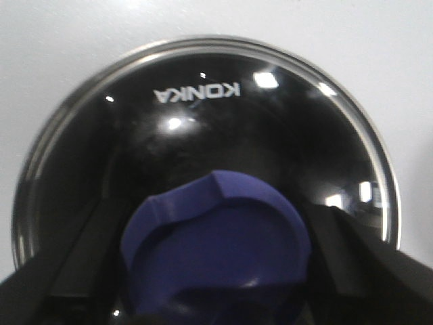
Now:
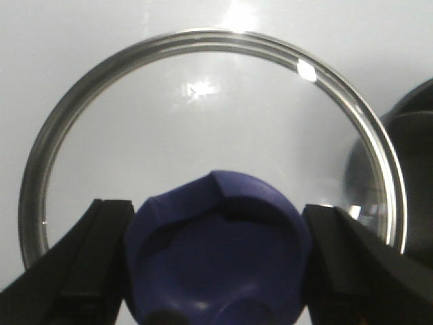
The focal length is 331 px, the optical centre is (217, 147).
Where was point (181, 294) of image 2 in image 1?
moved
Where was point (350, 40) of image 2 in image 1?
[85, 10]
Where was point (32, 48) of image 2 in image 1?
out of view
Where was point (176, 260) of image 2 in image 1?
moved
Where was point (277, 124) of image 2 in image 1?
[19, 156]
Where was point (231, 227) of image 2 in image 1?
moved
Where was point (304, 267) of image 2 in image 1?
on the gripper
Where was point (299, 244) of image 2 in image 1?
on the gripper
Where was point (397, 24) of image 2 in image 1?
out of view
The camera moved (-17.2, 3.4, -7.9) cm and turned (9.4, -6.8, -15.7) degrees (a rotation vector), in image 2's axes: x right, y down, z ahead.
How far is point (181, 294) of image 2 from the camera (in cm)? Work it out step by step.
Match in image 1: it moved, so can't triangulate
Depth ≈ 8.9 cm
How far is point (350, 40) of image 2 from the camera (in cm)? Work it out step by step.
Match in image 1: (85, 10)
Lens distortion: small
Without the rotation = (85, 10) rotated by (-9.4, 6.8, 15.7) degrees = (165, 50)
Disparity in x = 165 - 350 = -185 px
Pixels from centre = 165 - 217 = -52 px
Depth = (focal length * move right - pixels from centre * move ahead) / disparity = (331 * (-17.2) - (-52) * (-7.9)) / (-185) = (-5693.2 - 410.8) / (-185) = -6104 / (-185) = 33.0 cm
